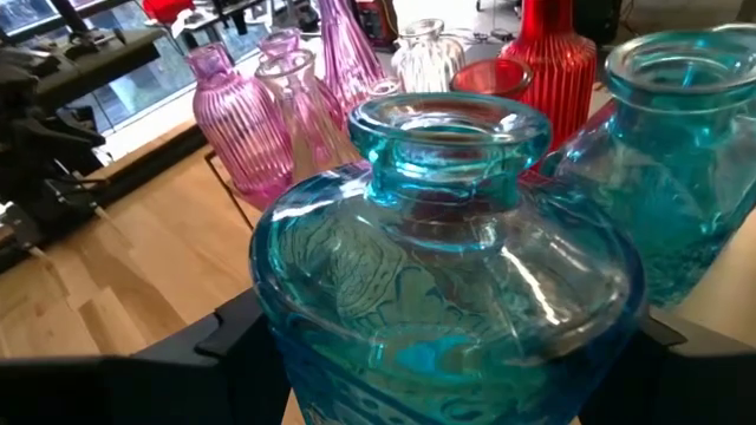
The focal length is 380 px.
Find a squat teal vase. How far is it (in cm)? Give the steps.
Location: (449, 260)
Opposite edges: (252, 259), (638, 259)
Size in pixels = 638 − 252 = 386 px
True size ≈ 7.3 cm
Distance = focal length × true size ÷ size in pixels = 380 × 7.3 ÷ 386 = 7.2 cm
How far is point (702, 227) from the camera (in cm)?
12.5
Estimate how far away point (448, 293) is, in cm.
6.3
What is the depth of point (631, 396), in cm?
6.9
